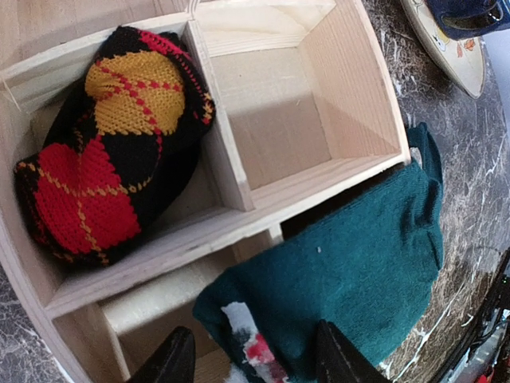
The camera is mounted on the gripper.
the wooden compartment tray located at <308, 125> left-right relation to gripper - right
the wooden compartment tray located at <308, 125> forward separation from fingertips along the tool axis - 90 mm
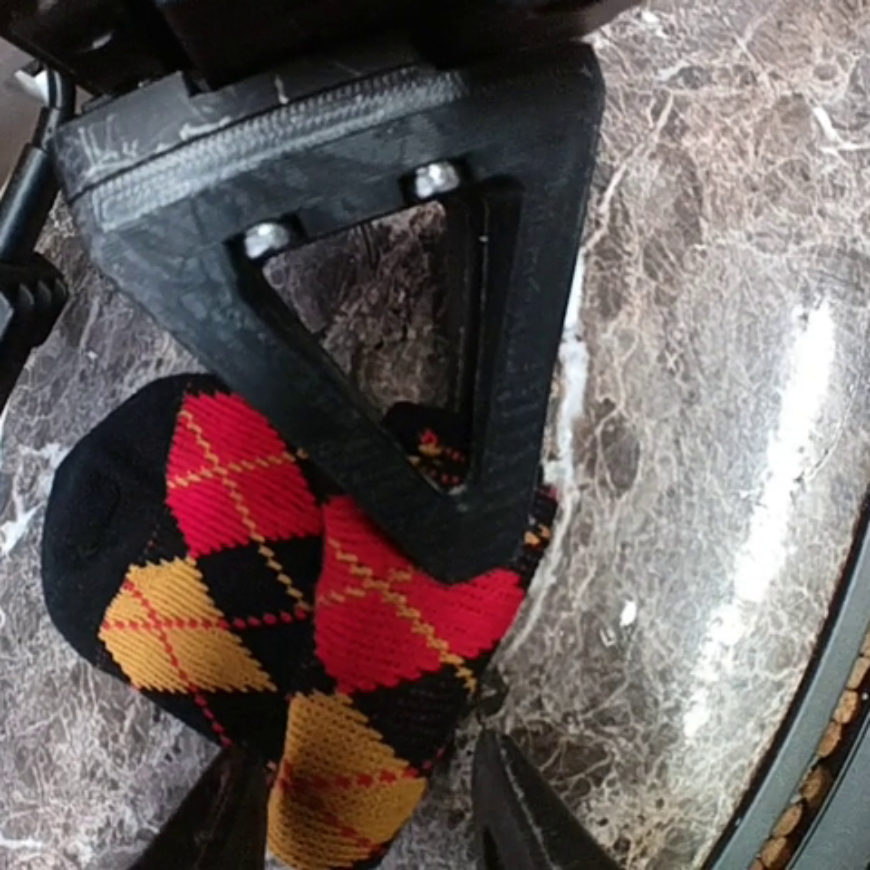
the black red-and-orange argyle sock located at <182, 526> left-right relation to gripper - left
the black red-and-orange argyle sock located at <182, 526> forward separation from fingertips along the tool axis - 54 mm
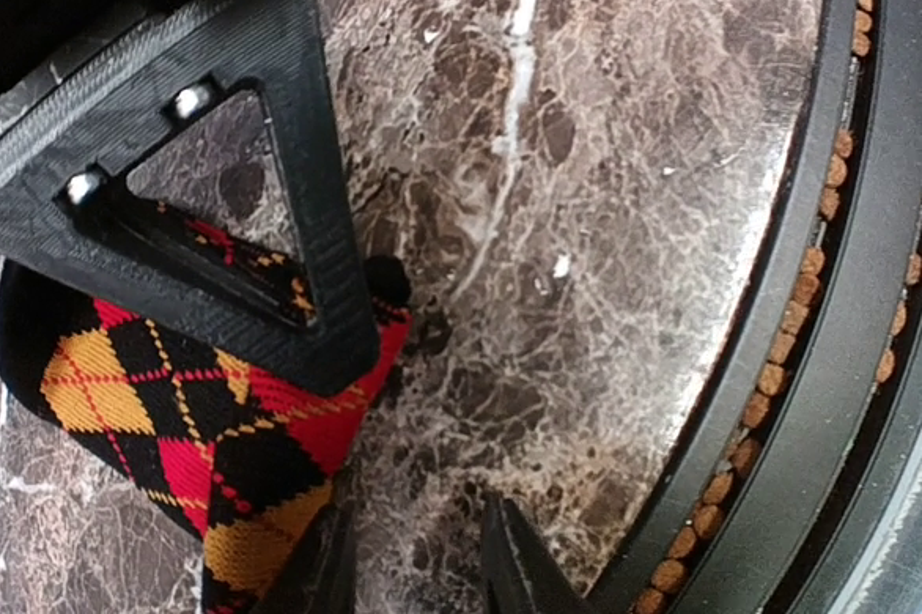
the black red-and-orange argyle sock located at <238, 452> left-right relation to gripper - left
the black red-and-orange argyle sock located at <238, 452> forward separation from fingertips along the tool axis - 12 mm
